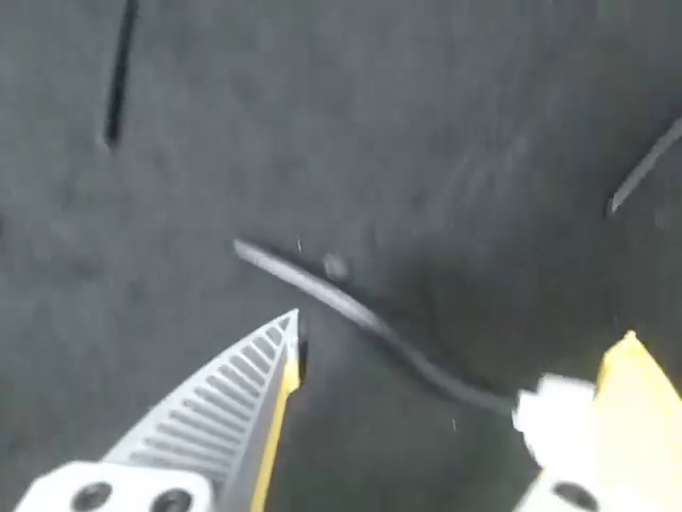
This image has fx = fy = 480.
[request] What distance is the black lead at column 352, row 303 from the camera at (inches)? Number only.
[reply] 7.1
[request] Between the black lead at column 352, row 303 and the spot at pixel column 113, row 280, how far is it (inches)? Number only.
[reply] 3.4
[request] Between the spot at pixel column 232, row 114 and the spot at pixel column 409, row 475, which is nearer the lens?
[reply] spot at pixel column 232, row 114
[request] Tell me the distance from the viewpoint to the spot at pixel column 352, row 230. Measure in inches. Number only.
[reply] 6.9
[request] What's the z-distance of the spot at pixel column 325, row 30 from the camera (inches)? Number only.
[reply] 6.4
[request] How far is the spot at pixel column 563, row 97 from me, looking through this camera (inches)? Number only.
[reply] 6.7
[request] depth of the spot at pixel column 113, row 280
Measure in inches. Number only.
[reply] 6.9
